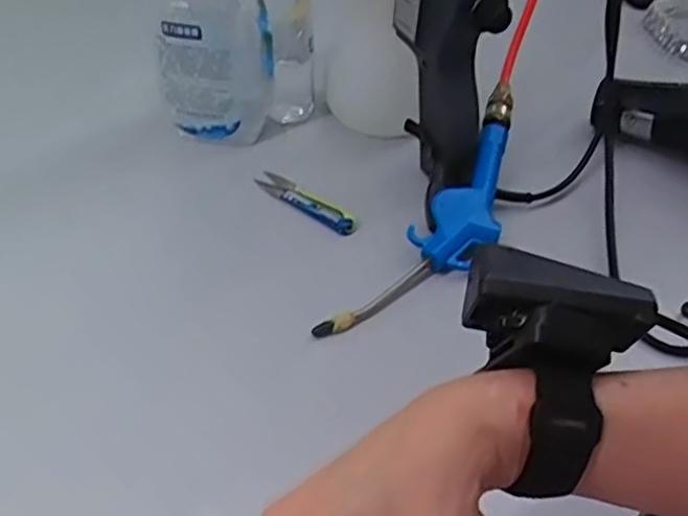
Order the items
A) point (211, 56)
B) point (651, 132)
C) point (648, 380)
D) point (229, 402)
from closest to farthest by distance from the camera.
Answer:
point (648, 380), point (211, 56), point (651, 132), point (229, 402)

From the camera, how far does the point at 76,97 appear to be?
691 millimetres

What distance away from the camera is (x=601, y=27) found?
1.939ft

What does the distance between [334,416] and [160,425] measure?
214 mm

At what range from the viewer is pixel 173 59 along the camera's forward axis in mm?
574

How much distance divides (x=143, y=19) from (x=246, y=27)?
0.11m

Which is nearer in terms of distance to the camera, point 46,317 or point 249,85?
point 249,85

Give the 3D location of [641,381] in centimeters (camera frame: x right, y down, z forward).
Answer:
(11.6, 4.8, 27.4)

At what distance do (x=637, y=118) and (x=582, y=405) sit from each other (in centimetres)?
44.6

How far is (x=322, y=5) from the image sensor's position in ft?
2.03

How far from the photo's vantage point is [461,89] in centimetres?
54.9

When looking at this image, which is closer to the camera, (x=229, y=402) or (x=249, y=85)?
(x=249, y=85)

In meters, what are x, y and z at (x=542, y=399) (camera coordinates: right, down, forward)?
(0.072, 0.051, 0.254)

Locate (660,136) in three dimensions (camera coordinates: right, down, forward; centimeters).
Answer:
(29.7, -11.4, 66.0)

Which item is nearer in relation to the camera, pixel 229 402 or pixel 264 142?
pixel 264 142

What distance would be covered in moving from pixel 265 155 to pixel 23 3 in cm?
28.7

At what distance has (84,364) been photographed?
802mm

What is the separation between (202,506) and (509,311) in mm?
663

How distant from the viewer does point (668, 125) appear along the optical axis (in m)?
0.64

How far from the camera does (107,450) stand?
83.4 cm

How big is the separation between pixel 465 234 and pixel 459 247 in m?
0.01

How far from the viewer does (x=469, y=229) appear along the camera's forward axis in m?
0.53

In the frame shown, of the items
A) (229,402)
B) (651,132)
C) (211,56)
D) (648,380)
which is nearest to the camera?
(648,380)
